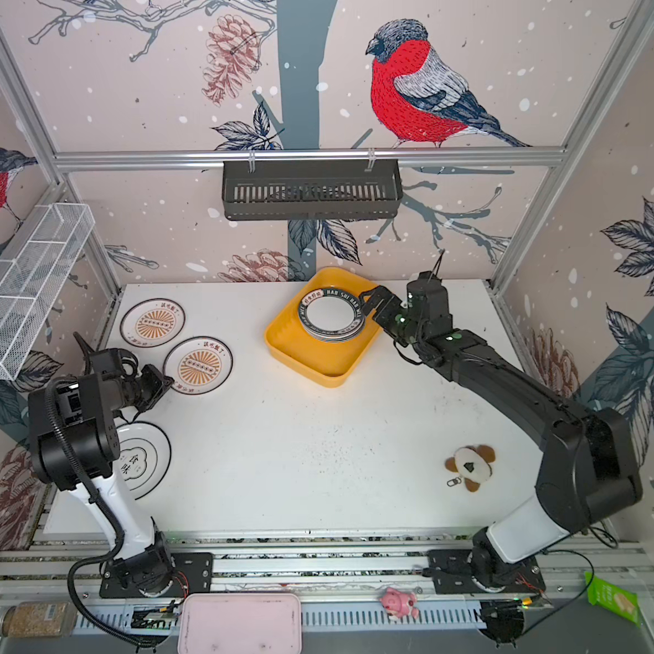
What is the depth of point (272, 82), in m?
0.849
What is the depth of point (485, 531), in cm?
66.6
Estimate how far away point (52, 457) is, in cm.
50.1
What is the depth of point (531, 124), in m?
0.902
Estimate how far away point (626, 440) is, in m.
0.459
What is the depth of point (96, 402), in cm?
53.9
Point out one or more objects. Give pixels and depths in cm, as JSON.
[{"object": "green rim plate", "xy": [324, 337], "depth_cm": 105.1}, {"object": "black hanging wire basket", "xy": [269, 190], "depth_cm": 95.2}, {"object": "pink pig toy", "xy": [397, 605], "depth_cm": 68.8}, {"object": "brown white plush toy", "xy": [473, 464], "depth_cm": 84.5}, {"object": "white wire mesh shelf", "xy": [8, 315], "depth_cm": 75.0}, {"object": "green snack packet", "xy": [626, 603], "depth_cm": 70.3}]
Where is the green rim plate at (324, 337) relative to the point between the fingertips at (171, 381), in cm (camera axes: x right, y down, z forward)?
38.6, -11.0, 3.9
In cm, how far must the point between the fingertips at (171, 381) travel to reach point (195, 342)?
12.6
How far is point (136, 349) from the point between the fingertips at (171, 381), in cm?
14.8
